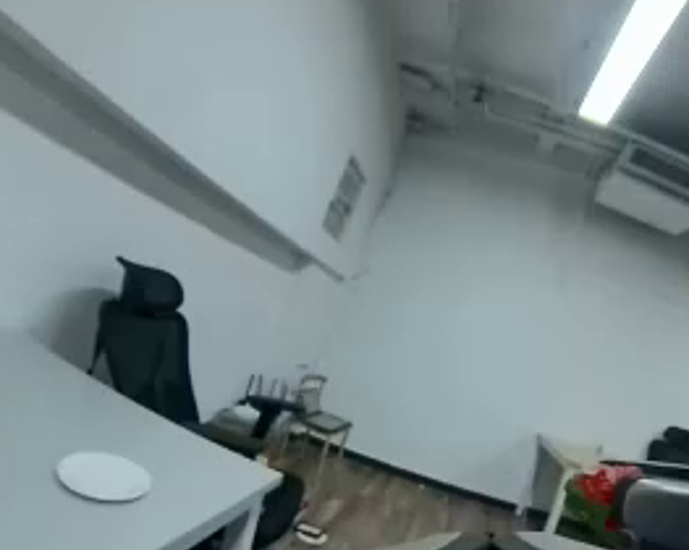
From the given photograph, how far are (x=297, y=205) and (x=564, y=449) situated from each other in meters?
2.607

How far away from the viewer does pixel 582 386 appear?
280.7 cm

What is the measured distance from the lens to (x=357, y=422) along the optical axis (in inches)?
128.65

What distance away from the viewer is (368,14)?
89.37 inches

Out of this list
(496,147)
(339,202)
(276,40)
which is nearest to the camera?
(276,40)

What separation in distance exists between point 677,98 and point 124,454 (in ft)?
11.167

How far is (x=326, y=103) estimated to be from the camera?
2.280 meters

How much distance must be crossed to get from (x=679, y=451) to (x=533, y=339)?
1655 mm

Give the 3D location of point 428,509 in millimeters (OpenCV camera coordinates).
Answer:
(537, 1726, 2562)

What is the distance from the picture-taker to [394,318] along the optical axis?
11.079 feet

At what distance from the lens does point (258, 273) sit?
8.235ft

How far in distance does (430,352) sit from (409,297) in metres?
0.509

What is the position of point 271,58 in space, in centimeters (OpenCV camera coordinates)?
(-35.3, -93.8, 173.7)

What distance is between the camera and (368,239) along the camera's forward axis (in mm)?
3600

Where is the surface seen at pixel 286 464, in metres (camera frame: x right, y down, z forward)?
(-0.461, 1.312, 2.678)

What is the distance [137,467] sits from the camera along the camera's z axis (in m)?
0.669

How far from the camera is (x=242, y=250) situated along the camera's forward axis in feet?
7.553

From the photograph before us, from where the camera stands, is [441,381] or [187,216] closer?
[187,216]

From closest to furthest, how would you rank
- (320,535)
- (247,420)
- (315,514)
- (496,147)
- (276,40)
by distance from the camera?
(276,40) → (320,535) → (315,514) → (247,420) → (496,147)

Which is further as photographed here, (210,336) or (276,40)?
(210,336)

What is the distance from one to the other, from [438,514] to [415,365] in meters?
1.235

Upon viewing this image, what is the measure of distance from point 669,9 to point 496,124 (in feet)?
7.393

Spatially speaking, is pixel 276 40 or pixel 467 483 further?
pixel 467 483
